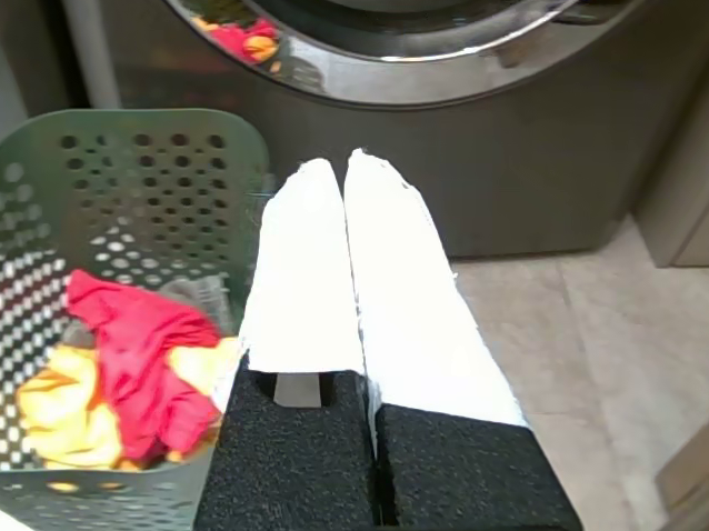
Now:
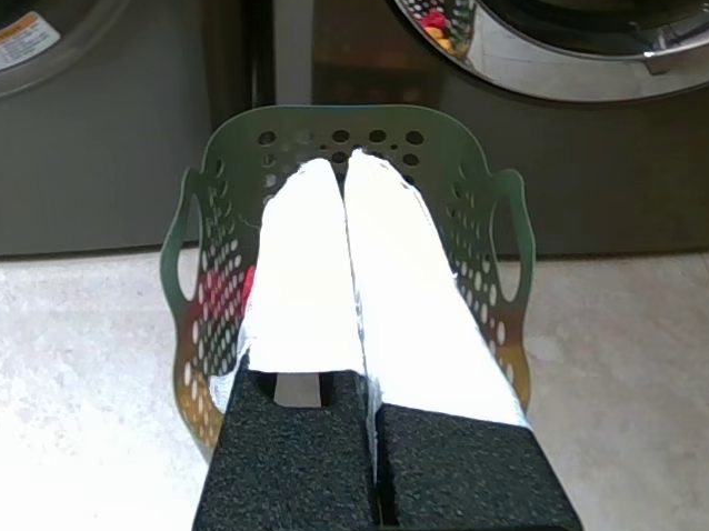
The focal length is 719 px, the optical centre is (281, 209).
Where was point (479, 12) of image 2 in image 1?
[264, 16]
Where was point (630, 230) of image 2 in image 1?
[473, 233]
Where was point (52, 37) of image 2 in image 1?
out of view
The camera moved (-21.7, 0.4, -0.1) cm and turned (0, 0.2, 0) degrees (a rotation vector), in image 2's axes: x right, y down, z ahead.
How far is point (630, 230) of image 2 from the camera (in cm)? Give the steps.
In image 1: (473, 233)
Lens distortion: small
With the camera's turn undone = (473, 233) rotated by (0, -0.2, 0) degrees = (470, 233)
Parallax in x = 470 − 630 = -160 px
Pixels from centre = 470 − 281 = 189 px
Depth = (focal length × move right − pixels from centre × move ahead) / parallax = (719 × (-21.7) − 189 × (-0.1)) / (-160) = (-15602.3 − (-18.9)) / (-160) = -15583.4 / (-160) = 97.4 cm
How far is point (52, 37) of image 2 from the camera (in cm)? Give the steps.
In image 1: out of view, so can't triangulate
Depth by eye ≈ 77.2 cm
